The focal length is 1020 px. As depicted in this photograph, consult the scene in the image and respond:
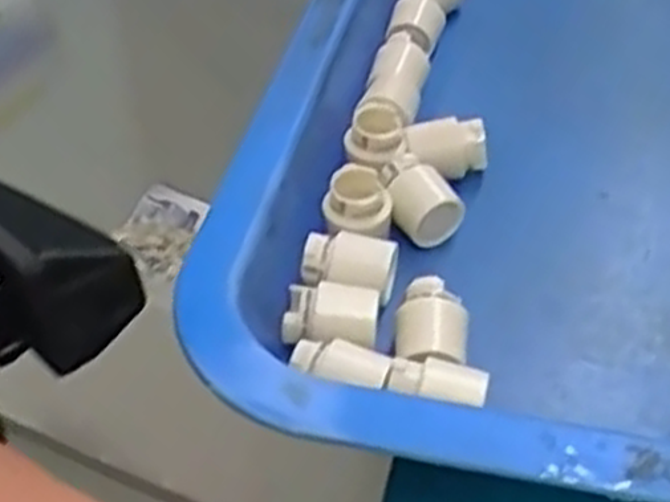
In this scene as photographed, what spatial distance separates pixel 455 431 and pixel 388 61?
180 millimetres

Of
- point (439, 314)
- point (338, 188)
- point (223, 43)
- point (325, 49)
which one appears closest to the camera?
point (439, 314)

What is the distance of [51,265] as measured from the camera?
0.772 ft

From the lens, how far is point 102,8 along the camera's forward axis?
51.73 inches

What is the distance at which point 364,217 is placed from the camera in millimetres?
316

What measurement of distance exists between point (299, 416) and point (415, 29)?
203 mm

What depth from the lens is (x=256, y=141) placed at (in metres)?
0.313

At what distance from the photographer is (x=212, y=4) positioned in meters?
1.199

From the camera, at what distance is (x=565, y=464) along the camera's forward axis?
9.15 inches

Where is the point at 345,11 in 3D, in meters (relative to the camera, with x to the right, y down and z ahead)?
(0.004, -0.090, 0.384)

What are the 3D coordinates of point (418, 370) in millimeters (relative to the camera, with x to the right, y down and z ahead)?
(23, 32, 274)

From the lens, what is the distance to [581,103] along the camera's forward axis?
2.268 ft

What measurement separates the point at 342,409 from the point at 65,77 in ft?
3.957

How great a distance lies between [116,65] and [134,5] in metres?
0.091

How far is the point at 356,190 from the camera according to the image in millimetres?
316

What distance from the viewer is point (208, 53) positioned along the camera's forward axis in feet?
4.095

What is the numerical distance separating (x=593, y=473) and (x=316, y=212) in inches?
4.96

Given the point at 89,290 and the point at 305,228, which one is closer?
the point at 89,290

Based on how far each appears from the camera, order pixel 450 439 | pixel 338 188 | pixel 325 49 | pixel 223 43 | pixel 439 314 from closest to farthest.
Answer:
pixel 450 439, pixel 439 314, pixel 338 188, pixel 325 49, pixel 223 43

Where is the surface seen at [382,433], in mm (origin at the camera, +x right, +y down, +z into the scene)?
(11, 43, 239)

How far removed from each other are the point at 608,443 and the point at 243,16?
39.65 inches

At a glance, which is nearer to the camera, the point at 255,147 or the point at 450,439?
the point at 450,439

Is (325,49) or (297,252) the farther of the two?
(325,49)
